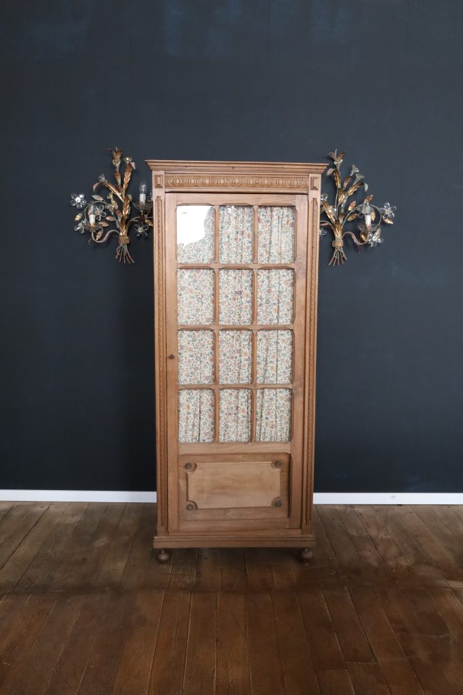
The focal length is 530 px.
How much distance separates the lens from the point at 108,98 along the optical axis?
3115mm

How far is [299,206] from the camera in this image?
251cm

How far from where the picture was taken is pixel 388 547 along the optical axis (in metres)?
2.84

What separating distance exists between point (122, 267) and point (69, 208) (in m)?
0.47

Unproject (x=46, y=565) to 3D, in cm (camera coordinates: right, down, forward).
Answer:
(-93, 109, 265)

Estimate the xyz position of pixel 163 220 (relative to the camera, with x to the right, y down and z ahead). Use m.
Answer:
(-0.32, -0.60, 2.48)

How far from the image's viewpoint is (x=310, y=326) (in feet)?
8.50

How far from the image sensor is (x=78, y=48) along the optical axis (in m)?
3.09

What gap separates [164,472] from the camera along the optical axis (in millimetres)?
2664

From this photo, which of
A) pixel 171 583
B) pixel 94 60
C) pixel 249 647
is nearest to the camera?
pixel 249 647

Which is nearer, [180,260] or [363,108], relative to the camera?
[180,260]

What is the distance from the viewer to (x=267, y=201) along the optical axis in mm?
2506

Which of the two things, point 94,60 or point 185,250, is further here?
point 94,60

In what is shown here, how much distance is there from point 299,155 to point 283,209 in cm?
80

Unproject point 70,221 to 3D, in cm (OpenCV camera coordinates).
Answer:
(-97, -76, 319)

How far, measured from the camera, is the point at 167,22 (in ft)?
10.1

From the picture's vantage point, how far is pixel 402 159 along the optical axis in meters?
3.19

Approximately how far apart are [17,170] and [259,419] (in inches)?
81.5

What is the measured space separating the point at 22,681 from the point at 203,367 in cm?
145

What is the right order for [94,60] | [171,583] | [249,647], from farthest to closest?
[94,60], [171,583], [249,647]

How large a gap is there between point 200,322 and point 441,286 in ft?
5.37

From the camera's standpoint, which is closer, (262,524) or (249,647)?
(249,647)

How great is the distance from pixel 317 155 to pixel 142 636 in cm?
268
